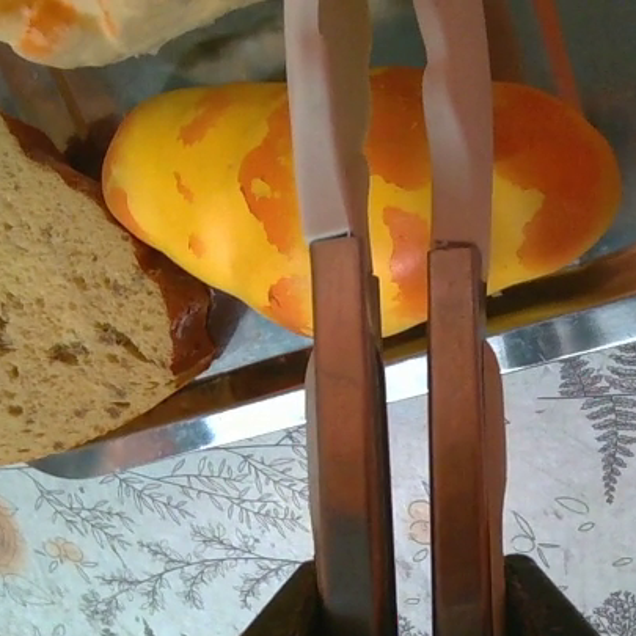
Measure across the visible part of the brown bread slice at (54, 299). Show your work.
Physical size ≈ 8.9 cm
Edge pixels: (54, 145), (54, 453)
Size in pixels = 453 − 145 = 308 px
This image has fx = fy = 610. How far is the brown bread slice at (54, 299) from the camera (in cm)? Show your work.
Depth = focal length × physical size ÷ size in pixels = 610 × 8.9 ÷ 308 = 17.6 cm
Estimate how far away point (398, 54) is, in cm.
14.7
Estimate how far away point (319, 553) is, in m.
0.077
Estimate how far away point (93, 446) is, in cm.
20.2
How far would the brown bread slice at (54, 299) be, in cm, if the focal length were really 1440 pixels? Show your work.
Depth = focal length × physical size ÷ size in pixels = 1440 × 8.9 ÷ 308 = 41.6 cm
